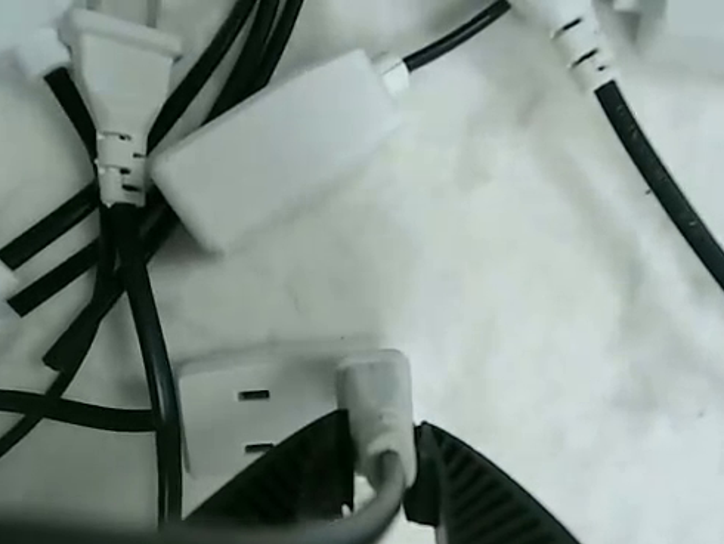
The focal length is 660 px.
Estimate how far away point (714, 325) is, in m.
0.160
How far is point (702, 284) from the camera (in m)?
0.159
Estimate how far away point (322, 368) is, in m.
0.154
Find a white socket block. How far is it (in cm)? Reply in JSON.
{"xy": [284, 147], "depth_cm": 12.8}
